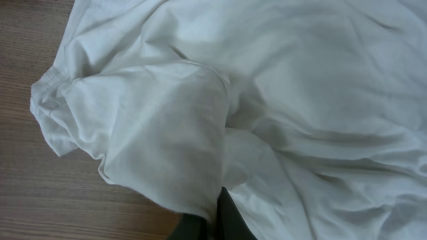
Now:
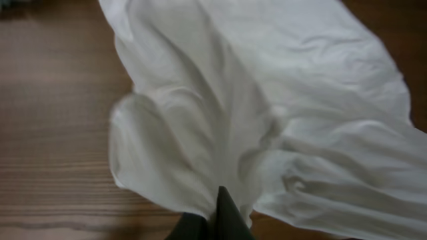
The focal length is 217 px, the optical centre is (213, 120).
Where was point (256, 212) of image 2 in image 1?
out of view
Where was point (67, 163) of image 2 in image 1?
[40, 231]
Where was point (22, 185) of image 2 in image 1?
out of view
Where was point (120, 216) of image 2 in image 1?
out of view
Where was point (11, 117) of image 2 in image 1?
out of view
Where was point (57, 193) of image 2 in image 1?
out of view
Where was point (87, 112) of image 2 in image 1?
[73, 170]
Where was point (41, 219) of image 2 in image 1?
out of view
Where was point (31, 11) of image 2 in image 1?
out of view
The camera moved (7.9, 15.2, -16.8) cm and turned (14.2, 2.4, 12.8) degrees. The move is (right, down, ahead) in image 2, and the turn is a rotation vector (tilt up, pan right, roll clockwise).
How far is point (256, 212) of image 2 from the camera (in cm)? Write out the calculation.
Same point in image 1: out of view, so can't triangulate
Estimated depth ≈ 41.4 cm
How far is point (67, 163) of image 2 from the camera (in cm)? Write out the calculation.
Same point in image 1: (40, 231)
Lens distortion: small
With the camera's turn undone = (40, 231) rotated by (-14.2, -2.4, -12.8) degrees = (28, 367)
Disparity in y = 367 - 163 = 204 px
Pixels from centre = 367 - 120 = 247 px
Depth = (focal length × move down - pixels from centre × move ahead) / disparity = (217 × 15.2 - 247 × (-16.8)) / 204 = (3298.4 - (-4149.6)) / 204 = 7448 / 204 = 36.5 cm
